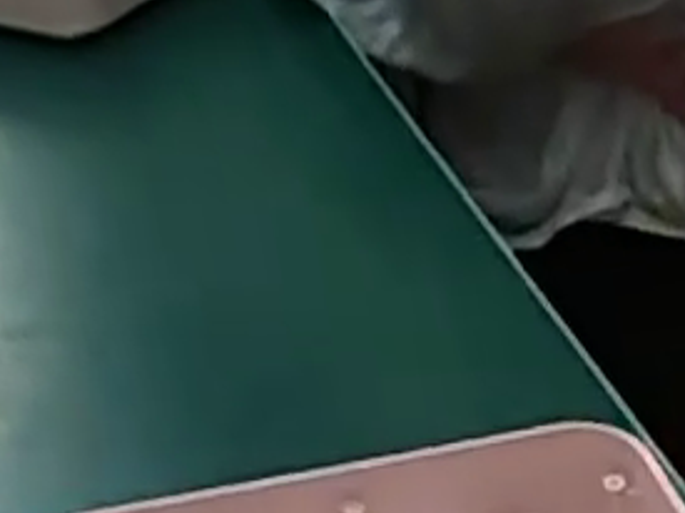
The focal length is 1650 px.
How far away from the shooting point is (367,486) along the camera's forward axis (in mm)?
331

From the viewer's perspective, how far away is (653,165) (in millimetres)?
740

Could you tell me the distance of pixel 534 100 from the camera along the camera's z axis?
698mm

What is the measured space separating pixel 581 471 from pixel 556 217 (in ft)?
1.350

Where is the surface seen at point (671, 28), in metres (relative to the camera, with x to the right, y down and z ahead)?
(0.140, -0.096, 0.707)

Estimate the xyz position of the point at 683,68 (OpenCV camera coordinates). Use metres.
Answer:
(0.149, -0.082, 0.725)

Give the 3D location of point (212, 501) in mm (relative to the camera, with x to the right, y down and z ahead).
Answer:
(-26, 49, 326)

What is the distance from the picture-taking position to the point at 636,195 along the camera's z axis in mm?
749

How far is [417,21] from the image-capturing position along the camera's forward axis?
0.662 m

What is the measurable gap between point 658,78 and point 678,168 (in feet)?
0.146

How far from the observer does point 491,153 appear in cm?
71.8

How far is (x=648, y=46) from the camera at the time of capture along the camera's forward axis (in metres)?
0.709

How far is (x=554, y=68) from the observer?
696mm

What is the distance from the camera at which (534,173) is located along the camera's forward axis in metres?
0.728
